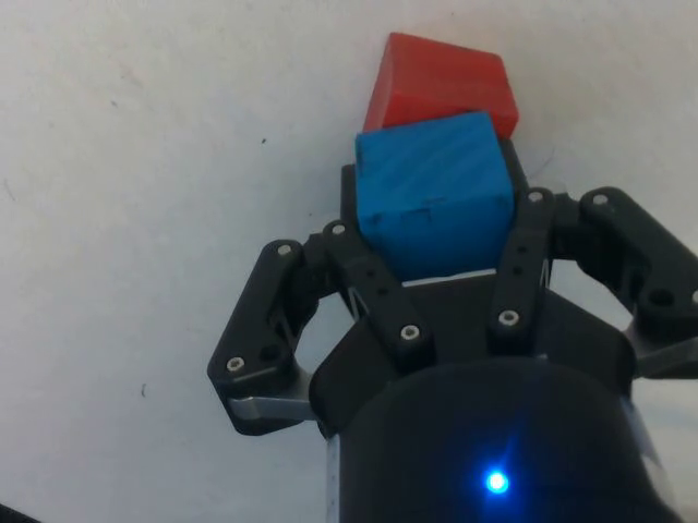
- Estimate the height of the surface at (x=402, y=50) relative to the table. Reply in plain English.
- Measured up from the table, the surface at (x=402, y=50) is at 1.6 centimeters.
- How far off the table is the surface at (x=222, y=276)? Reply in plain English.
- Relative to the table, the height of the surface at (x=222, y=276) is 0.0 centimeters.
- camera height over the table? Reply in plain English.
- The camera is 26.4 centimeters above the table.
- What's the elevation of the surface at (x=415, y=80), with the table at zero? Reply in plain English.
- The surface at (x=415, y=80) is 3.8 centimeters above the table.
